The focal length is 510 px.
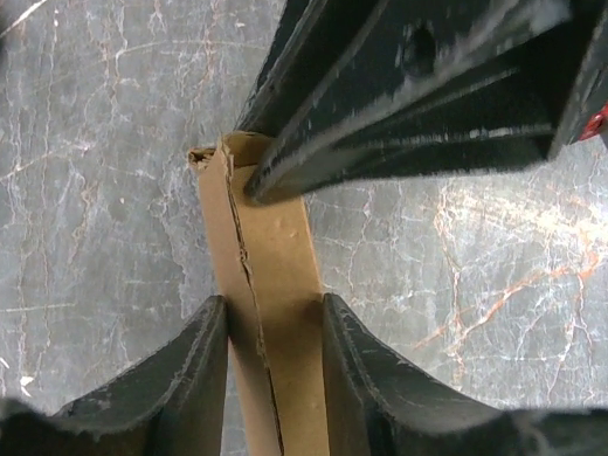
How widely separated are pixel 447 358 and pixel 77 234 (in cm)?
22.1

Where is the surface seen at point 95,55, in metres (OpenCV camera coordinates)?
(-0.124, -0.102, 0.295)

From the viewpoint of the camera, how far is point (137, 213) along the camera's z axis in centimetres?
28.9

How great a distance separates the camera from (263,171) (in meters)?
0.13

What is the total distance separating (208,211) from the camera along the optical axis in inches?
6.07

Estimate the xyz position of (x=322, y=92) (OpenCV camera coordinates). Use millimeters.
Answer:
(4, -29, 108)

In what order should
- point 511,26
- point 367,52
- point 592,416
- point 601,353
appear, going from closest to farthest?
point 592,416 < point 511,26 < point 367,52 < point 601,353

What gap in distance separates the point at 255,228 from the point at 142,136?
0.575ft

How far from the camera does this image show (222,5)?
29.2 cm

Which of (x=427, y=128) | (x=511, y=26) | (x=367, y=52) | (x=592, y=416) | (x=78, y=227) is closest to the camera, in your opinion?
(x=592, y=416)

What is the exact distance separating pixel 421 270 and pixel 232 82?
150 mm

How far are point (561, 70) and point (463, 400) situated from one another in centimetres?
6.0

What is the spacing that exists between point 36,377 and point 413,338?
0.22 meters

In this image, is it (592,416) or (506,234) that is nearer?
(592,416)

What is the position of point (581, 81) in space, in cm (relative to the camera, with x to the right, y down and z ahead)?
(4.7, -2.5, 8.8)

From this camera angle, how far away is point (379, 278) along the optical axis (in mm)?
279

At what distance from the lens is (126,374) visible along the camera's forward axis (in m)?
0.09

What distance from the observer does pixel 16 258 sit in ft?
0.96

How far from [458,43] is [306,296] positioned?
3.52 inches

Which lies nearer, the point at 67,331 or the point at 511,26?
the point at 511,26

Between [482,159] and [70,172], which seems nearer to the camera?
[482,159]

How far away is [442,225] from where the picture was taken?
0.28 metres

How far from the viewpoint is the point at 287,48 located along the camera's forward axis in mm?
120
